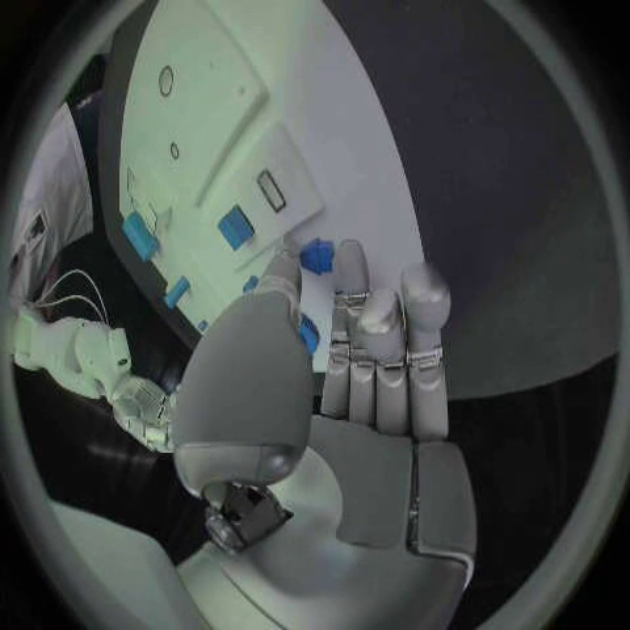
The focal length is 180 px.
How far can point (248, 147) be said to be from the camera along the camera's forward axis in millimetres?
98

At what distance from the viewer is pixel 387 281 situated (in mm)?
134

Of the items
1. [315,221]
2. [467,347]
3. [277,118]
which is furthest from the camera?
[467,347]

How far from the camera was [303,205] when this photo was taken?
4.32 inches

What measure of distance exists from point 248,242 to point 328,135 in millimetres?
94

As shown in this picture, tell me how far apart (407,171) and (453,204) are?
1.43 inches

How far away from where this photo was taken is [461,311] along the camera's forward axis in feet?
0.42

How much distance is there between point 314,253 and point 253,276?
0.260ft

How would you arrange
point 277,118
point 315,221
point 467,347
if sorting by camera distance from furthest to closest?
point 467,347, point 315,221, point 277,118

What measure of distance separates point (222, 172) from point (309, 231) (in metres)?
0.08

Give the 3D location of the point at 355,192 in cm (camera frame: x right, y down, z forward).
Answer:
(2.5, -6.3, 10.2)

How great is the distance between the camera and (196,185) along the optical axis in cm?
12.1

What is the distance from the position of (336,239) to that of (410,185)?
0.06 m

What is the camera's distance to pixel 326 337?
0.20 metres

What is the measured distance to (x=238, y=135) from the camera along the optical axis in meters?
0.09

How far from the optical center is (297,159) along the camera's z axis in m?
0.09

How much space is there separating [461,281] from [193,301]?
1.129 ft

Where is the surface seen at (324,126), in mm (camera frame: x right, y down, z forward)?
(5, -89, 82)

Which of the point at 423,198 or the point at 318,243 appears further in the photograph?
the point at 318,243

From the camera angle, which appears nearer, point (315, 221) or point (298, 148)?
point (298, 148)

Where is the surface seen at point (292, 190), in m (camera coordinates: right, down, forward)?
(-0.016, -0.066, 0.106)

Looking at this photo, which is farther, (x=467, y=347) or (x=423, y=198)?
(x=467, y=347)

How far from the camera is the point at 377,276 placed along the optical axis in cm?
13.5
